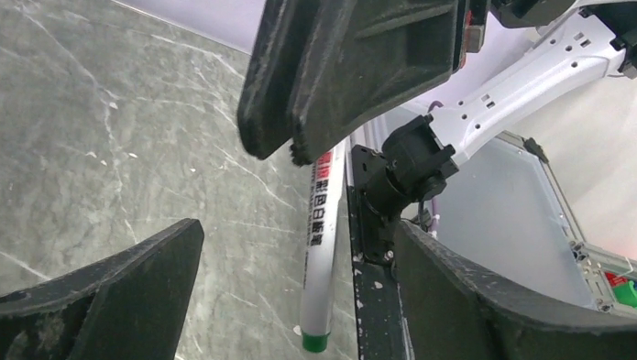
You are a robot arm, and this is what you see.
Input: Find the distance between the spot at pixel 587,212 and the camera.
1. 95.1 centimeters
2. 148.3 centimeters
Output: 2
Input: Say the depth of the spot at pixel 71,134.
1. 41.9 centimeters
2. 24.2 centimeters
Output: 1
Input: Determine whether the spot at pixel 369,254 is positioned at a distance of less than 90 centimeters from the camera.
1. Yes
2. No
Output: 1
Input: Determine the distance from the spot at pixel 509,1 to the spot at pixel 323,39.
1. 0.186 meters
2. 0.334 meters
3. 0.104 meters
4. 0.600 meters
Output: 1
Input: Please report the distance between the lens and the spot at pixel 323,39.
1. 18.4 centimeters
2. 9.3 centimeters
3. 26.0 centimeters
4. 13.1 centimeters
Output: 2
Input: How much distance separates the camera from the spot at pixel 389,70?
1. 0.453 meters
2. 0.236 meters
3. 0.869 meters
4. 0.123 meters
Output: 4
